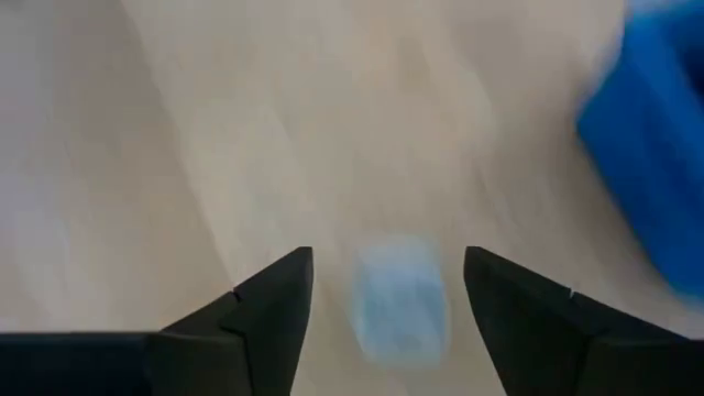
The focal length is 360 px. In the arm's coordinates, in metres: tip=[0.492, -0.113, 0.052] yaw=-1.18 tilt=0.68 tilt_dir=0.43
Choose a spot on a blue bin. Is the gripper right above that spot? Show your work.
Blue bin: at (641, 119)
Going straight down, the gripper lands at: (382, 275)
Offset right in the image: about 0.086 m
Offset up in the image: about 0.046 m
Image right, in the arm's axes = (cos(yaw), sin(yaw)) = (cos(-1.18), sin(-1.18)) = (0.381, -0.925)
Image up, in the arm's axes = (-sin(yaw), cos(yaw)) = (0.925, 0.381)
Move = offset right * image right + offset up * image up = 0.086 * (0.381, -0.925) + 0.046 * (0.925, 0.381) = (0.075, -0.062) m
Target = tip + move = (0.492, -0.113) + (0.075, -0.062) = (0.567, -0.175) m
Length of the move = sqrt(0.075^2 + (-0.062)^2) = 0.097 m
Lined up (within 0.02 m)? 0.097 >= 0.02, so no
